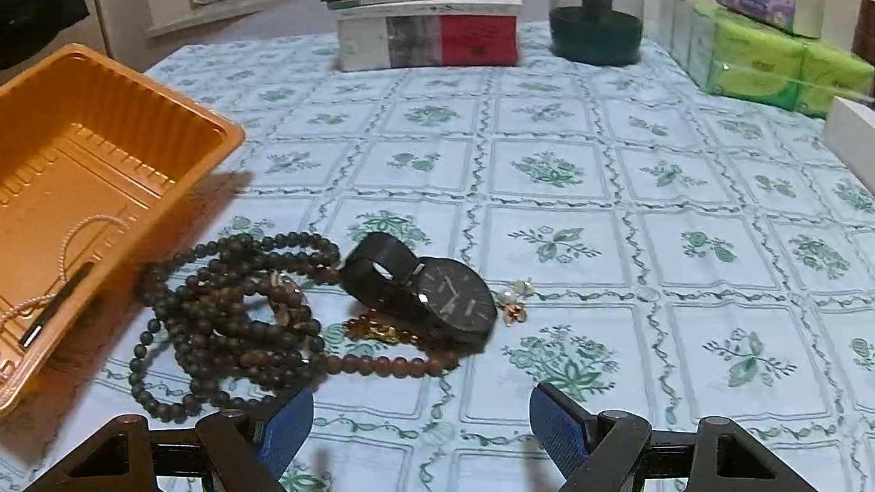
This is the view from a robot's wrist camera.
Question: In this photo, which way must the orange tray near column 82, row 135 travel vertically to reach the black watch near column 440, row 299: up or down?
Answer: down

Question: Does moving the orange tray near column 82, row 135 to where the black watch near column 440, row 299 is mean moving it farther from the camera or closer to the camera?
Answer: closer

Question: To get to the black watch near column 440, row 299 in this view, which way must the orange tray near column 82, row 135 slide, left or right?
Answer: right

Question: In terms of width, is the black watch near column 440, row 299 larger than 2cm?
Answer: yep

